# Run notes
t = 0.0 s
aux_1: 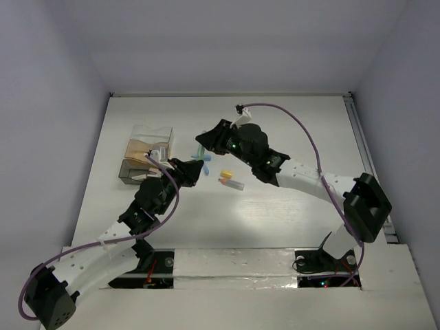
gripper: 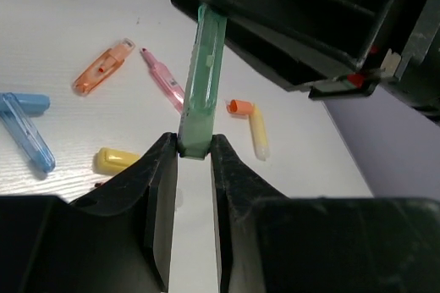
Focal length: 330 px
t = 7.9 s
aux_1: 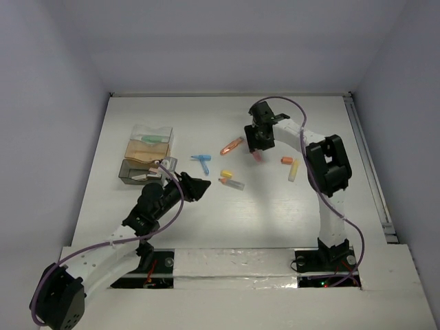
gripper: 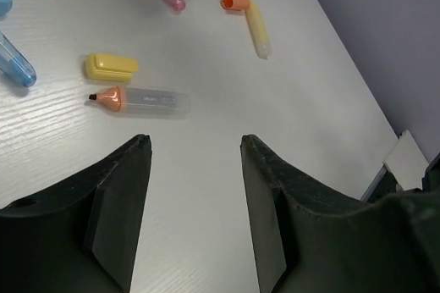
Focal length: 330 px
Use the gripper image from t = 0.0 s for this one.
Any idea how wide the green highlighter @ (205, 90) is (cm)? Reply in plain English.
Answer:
The physical width of the green highlighter @ (205, 90) comes out to 1.2 centimeters.
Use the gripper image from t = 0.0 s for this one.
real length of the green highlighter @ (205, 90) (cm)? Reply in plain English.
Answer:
Based on the photo, the length of the green highlighter @ (205, 90) is estimated at 6.0 centimeters.
